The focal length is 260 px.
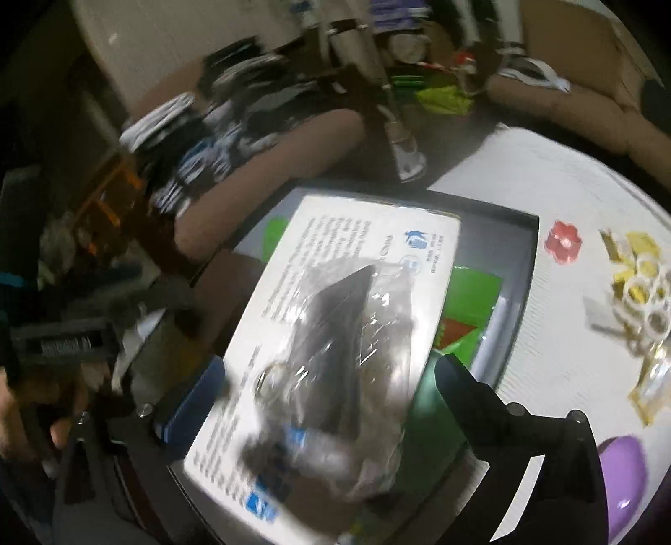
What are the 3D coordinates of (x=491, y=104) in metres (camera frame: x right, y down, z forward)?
(0.668, -0.718, 0.722)

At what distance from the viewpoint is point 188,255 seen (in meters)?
0.662

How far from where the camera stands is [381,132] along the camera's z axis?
0.809 metres

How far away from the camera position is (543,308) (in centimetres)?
20.3

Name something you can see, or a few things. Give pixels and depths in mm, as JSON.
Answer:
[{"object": "white carton", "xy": [377, 227], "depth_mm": 174}]

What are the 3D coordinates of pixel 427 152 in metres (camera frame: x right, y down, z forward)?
(0.517, -0.665, 1.176)

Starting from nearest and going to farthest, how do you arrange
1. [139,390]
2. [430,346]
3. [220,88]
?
[430,346], [139,390], [220,88]

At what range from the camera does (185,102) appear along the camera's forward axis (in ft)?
1.830

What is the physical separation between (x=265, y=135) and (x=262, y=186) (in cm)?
21.1

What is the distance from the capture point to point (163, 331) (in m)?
0.225

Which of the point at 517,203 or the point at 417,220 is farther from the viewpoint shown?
the point at 517,203

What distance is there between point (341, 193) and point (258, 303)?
160 mm

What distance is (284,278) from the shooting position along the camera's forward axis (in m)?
0.179

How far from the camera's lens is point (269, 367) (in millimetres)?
146

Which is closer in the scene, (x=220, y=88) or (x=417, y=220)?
(x=417, y=220)

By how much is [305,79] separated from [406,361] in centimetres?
100.9

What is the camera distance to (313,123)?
743mm

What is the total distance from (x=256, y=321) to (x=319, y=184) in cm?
19.3
